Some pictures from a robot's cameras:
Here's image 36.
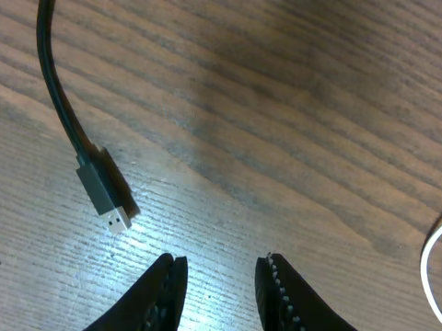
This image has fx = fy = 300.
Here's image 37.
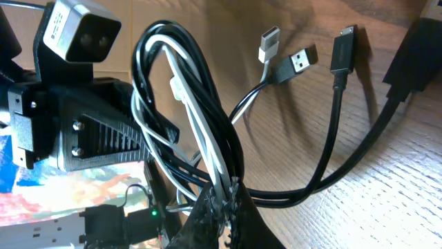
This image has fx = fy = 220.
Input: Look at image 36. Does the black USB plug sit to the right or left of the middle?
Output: left
